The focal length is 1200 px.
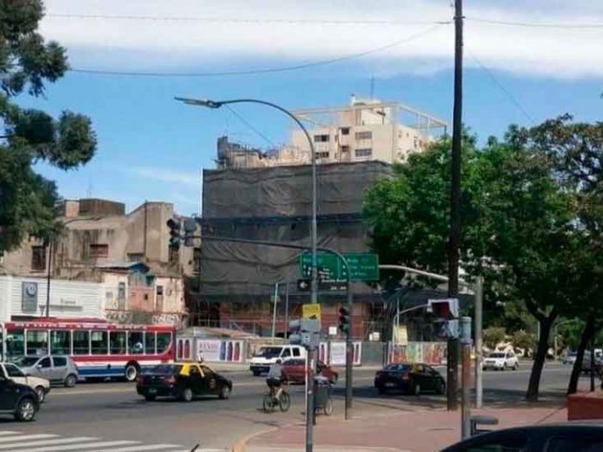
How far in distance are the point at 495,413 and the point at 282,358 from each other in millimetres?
28653

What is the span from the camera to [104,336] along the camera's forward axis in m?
58.5

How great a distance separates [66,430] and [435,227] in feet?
63.5

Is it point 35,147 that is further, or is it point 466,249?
point 466,249

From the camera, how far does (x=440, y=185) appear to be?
45.4 m

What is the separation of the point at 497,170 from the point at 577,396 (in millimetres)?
16695

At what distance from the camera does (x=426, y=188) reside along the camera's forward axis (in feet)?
150

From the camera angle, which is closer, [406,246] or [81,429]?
[81,429]

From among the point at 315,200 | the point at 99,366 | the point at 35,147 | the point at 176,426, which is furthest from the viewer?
the point at 99,366

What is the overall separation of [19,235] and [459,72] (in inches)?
631

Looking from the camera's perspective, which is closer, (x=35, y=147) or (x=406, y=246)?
(x=35, y=147)

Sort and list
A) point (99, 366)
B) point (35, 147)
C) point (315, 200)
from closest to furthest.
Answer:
point (35, 147)
point (315, 200)
point (99, 366)

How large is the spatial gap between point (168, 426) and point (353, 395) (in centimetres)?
1952

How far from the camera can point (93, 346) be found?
5804 centimetres

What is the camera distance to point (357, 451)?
1003 inches

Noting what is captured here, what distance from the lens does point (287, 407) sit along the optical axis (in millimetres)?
40259

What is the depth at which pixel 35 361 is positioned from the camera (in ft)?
170

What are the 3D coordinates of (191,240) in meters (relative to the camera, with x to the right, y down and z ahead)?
(-3.41, 0.44, 37.11)

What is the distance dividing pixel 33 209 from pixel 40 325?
2935cm

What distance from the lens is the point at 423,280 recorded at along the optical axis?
4607 cm

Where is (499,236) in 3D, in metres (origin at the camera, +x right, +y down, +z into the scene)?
(7.14, 0.38, 43.10)

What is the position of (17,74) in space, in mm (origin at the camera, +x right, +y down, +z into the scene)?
(-6119, -3262, 25875)

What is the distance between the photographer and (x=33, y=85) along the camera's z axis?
26357mm
